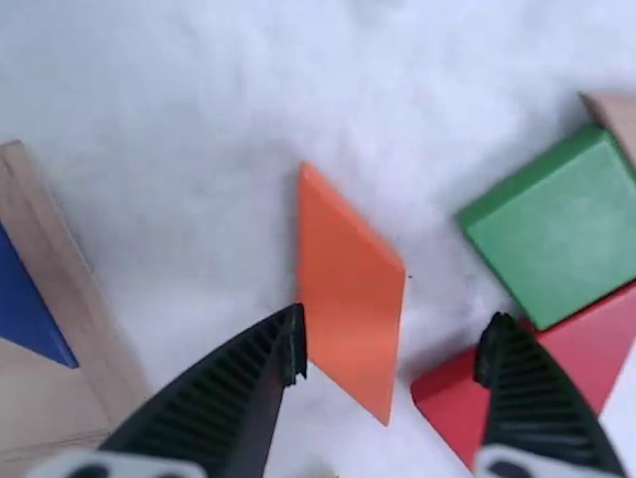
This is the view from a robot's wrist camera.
Prompt: How far off is the green square at column 564, row 244 from whoever took this picture?
Response: 105 millimeters

Prompt: Depth to the orange parallelogram at column 349, row 288, please.
Response: 114 millimeters

Prompt: Guess how far pixel column 76, row 327 is from the lens.
Response: 124 millimeters

